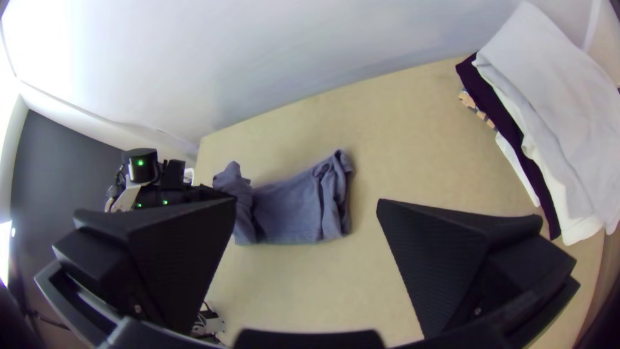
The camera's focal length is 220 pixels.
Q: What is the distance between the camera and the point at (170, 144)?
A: From the viewpoint of this photo, the point at (170, 144) is 1.139 m away.
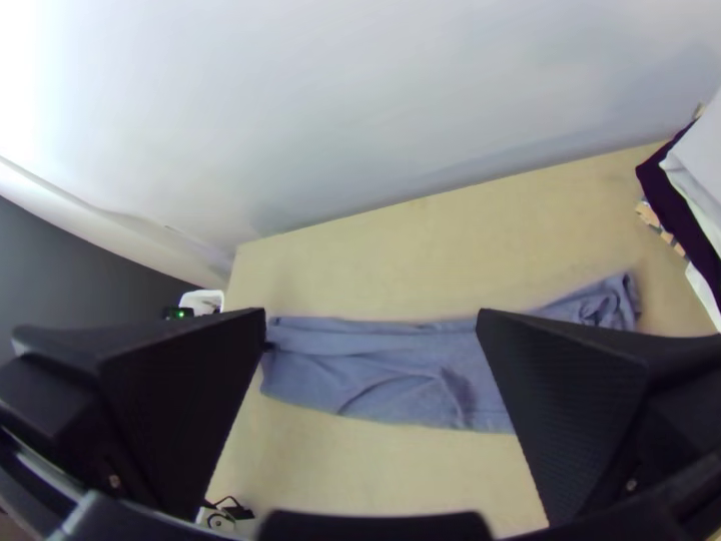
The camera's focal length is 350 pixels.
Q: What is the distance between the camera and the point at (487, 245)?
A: From the viewpoint of this photo, the point at (487, 245) is 0.441 m away.
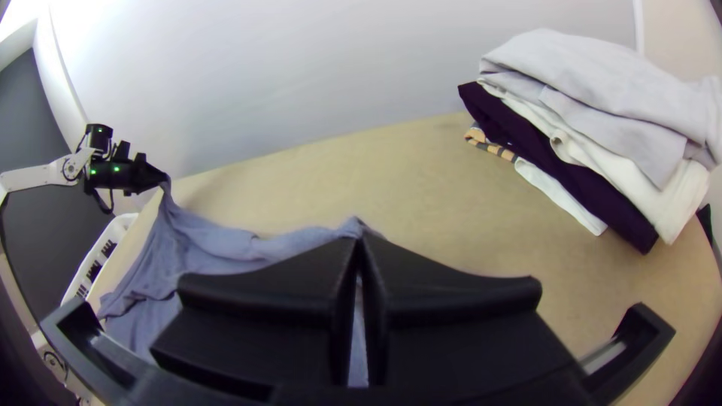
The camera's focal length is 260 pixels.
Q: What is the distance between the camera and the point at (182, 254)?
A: From the viewpoint of this photo, the point at (182, 254) is 0.328 m away.
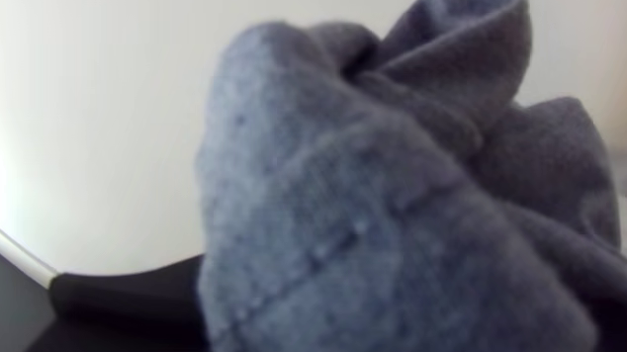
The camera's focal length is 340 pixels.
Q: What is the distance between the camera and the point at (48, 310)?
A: From the viewpoint of this photo, the point at (48, 310) is 1.276 m away.
